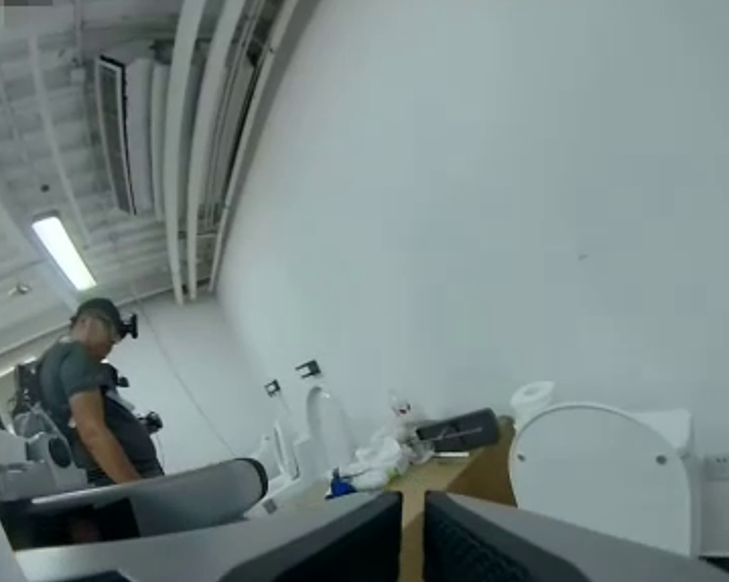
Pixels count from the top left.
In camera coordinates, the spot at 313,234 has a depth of 1.53 metres.
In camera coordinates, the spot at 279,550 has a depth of 0.06 metres.
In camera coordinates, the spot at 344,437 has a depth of 1.22 metres.
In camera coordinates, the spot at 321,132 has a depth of 1.29 metres.
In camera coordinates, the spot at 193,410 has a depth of 3.15 metres.
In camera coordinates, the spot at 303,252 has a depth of 1.67 metres.
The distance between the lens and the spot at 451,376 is 1.01 metres.
